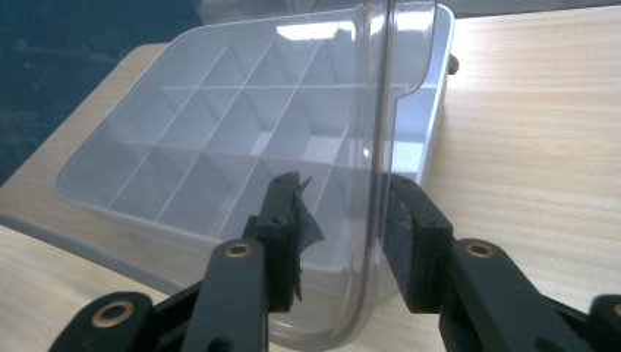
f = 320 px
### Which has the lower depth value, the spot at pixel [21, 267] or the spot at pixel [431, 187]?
The spot at pixel [431, 187]

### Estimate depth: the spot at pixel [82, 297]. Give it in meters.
0.307 m

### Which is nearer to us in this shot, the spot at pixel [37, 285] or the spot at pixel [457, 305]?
The spot at pixel [457, 305]

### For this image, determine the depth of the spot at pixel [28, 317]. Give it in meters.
0.315 m

